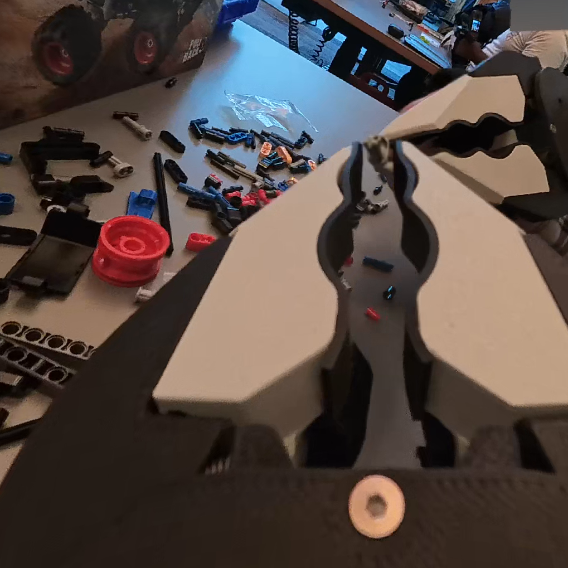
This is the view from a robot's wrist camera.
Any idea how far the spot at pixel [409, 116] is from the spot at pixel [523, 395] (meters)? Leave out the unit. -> 0.135
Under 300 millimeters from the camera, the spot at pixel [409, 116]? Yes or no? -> Yes
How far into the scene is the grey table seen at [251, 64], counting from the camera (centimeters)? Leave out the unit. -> 52.7
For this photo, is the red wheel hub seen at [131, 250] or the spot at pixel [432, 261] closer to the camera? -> spot at pixel [432, 261]
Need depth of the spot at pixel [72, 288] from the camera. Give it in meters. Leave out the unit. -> 0.234
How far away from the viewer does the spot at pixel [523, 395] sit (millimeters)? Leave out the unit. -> 63
